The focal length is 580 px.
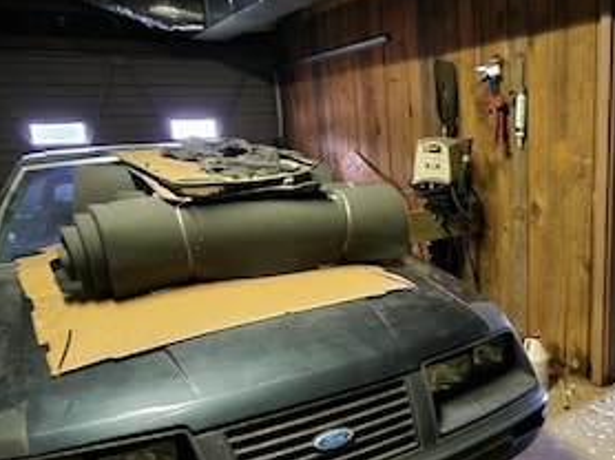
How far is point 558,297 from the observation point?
11.1ft

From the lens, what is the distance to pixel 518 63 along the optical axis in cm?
347

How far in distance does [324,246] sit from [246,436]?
0.99 m

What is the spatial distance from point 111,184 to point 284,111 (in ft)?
16.1

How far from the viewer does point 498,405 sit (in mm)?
1707

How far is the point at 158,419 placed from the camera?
1503mm

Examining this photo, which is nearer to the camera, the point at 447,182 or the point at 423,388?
the point at 423,388

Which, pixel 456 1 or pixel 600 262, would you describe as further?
pixel 456 1

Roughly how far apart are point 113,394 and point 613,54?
278cm

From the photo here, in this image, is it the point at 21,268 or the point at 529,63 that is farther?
the point at 529,63

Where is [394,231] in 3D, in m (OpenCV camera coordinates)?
(0.38, 0.01, 2.42)

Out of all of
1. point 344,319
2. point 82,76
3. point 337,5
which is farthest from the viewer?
point 82,76

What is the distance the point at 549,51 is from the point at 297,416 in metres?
2.70

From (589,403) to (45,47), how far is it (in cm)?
622

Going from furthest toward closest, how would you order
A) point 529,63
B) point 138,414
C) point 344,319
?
point 529,63, point 344,319, point 138,414

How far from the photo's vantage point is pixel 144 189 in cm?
278

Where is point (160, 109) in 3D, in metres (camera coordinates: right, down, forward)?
(-1.49, -1.28, 7.28)

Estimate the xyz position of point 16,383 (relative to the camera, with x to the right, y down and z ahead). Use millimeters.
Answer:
(-717, 414, 1707)

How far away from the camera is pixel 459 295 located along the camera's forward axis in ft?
6.85

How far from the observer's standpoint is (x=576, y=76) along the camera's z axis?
10.1ft

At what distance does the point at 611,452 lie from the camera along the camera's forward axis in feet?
8.10

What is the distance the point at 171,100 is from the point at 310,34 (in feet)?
6.09

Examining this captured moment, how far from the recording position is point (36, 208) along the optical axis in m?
3.11
